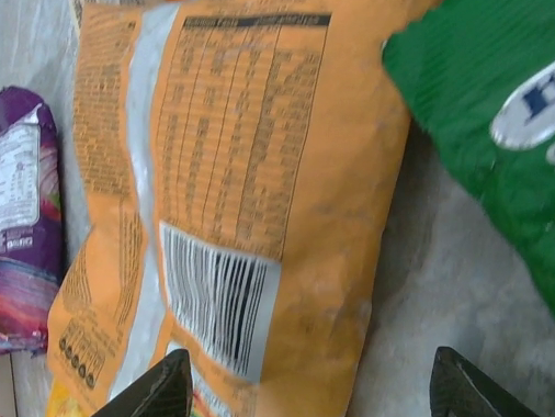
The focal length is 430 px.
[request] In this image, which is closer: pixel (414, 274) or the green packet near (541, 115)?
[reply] the green packet near (541, 115)
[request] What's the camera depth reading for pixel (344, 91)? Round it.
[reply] About 9cm from the camera.
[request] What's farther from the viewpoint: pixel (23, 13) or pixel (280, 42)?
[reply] Pixel (23, 13), it's more distant.
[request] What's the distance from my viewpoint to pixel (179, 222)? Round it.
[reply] I'd estimate 11cm.
